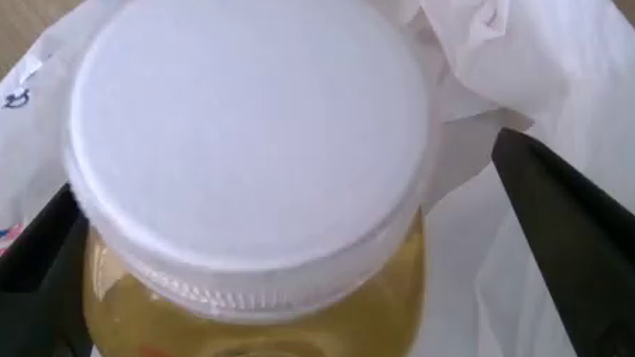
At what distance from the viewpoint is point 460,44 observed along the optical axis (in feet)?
0.810

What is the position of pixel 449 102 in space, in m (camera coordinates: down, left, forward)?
(-0.042, -0.071, 0.258)

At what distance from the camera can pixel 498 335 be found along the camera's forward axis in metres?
0.187

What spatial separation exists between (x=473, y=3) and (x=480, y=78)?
37 mm

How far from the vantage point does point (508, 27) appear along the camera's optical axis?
0.739 ft

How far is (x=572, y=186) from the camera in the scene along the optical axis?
0.101 m

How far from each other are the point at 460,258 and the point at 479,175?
0.047 metres

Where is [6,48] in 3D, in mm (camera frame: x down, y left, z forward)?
(-83, 199, 273)

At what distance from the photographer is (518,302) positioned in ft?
0.636

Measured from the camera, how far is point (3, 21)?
0.283 meters

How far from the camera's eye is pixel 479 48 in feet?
0.787

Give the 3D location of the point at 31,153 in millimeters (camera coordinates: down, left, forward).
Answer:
(-6, 69, 104)

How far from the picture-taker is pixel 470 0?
0.233 metres

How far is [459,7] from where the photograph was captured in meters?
0.238
